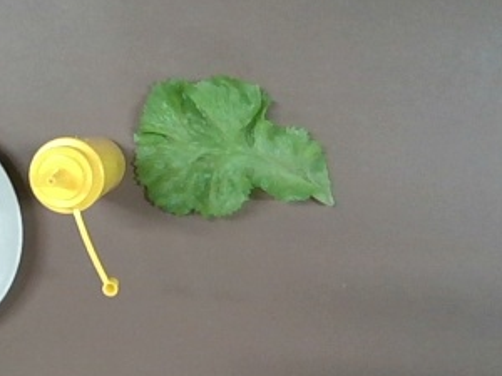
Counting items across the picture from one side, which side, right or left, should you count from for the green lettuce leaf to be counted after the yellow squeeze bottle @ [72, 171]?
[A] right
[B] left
[B] left

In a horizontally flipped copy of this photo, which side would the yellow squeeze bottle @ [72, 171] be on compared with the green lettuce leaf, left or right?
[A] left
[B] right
[B] right

